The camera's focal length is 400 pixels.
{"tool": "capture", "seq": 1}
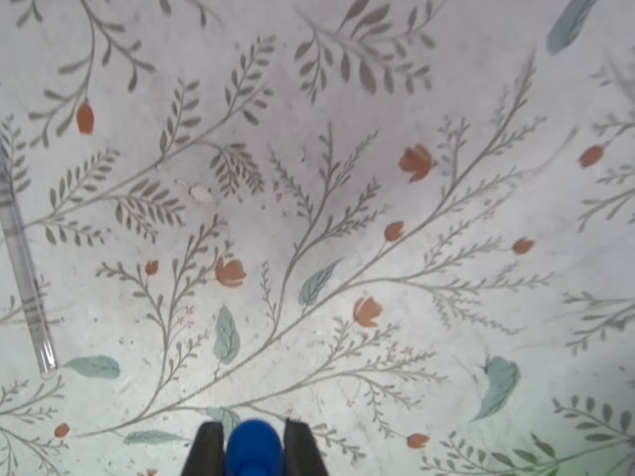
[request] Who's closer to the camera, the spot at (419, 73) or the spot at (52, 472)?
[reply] spot at (419, 73)
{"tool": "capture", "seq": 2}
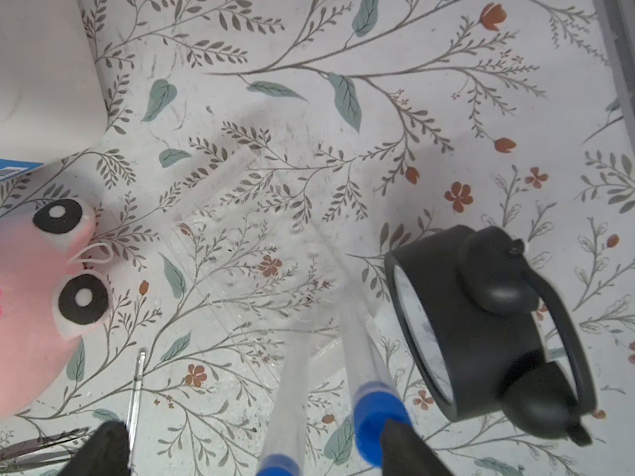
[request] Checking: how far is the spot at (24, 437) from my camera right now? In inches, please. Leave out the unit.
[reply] 11.0
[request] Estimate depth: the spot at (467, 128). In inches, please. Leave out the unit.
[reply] 10.5
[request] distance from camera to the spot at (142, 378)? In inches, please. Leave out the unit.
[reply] 10.9
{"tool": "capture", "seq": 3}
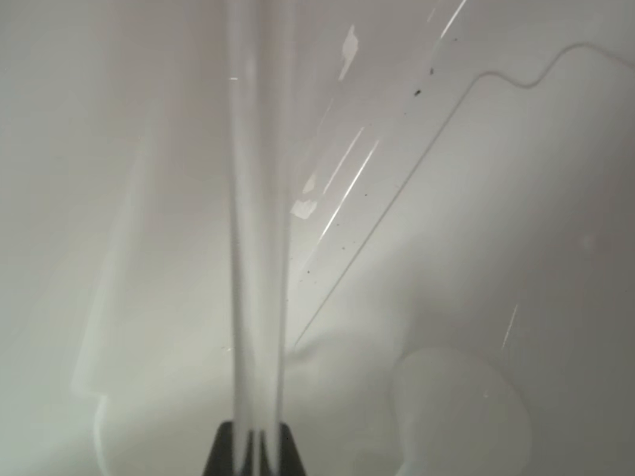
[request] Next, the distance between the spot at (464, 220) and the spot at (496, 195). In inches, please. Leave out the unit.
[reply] 0.6
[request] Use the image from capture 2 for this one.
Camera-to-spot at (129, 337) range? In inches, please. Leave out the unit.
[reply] 10.8
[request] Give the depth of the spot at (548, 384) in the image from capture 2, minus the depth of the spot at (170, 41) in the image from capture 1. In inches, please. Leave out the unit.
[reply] 1.6
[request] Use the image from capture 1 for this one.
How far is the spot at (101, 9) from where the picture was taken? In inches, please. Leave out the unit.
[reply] 5.3
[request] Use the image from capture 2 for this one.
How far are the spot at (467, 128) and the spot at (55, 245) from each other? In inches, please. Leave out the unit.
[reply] 10.5
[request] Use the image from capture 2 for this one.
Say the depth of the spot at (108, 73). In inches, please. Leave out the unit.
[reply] 10.3
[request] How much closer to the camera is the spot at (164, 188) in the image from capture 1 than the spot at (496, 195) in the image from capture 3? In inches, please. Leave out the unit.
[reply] 1.1
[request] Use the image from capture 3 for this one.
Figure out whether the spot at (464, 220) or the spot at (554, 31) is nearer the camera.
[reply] spot at (554, 31)
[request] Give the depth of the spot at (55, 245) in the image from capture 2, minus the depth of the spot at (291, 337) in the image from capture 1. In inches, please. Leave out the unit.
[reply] 2.4
